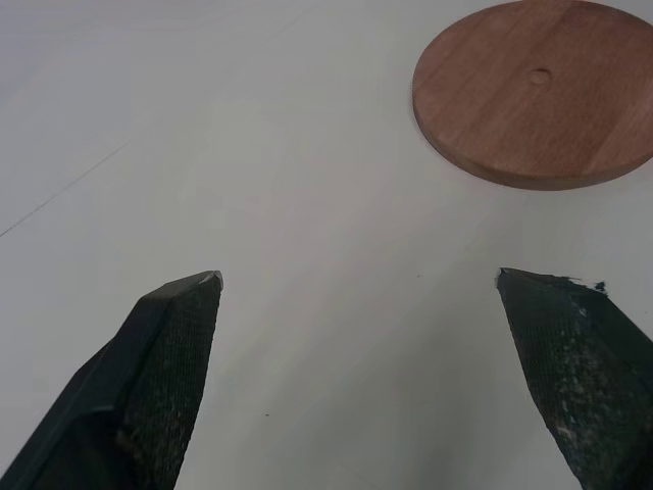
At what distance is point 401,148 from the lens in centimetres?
22.1

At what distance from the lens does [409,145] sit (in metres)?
0.22

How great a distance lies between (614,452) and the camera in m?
0.06

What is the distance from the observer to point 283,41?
0.955 ft

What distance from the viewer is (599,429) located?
2.54 inches

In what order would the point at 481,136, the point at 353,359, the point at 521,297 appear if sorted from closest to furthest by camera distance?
the point at 521,297 < the point at 353,359 < the point at 481,136

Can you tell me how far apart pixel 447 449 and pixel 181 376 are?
8.6cm

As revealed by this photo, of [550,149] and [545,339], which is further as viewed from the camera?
[550,149]

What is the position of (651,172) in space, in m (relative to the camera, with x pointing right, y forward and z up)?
(0.153, 0.186, 0.036)

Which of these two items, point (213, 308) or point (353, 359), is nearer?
point (213, 308)

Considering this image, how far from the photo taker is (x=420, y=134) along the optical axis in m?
0.22

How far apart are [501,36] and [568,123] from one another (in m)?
0.07

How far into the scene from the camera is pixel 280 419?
0.14 m

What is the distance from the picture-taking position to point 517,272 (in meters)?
0.10

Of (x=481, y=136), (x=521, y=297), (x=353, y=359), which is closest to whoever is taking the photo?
(x=521, y=297)

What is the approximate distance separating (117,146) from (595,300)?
29.1cm

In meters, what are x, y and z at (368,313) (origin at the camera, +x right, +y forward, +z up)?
(0.018, 0.169, -0.028)

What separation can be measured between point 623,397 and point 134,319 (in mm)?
80

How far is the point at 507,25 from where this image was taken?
23.1 cm

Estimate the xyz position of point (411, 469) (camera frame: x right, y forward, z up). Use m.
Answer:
(0.026, 0.124, -0.069)

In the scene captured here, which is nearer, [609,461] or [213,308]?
[609,461]

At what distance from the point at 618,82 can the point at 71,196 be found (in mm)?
324

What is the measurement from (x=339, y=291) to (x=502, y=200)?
0.09 m
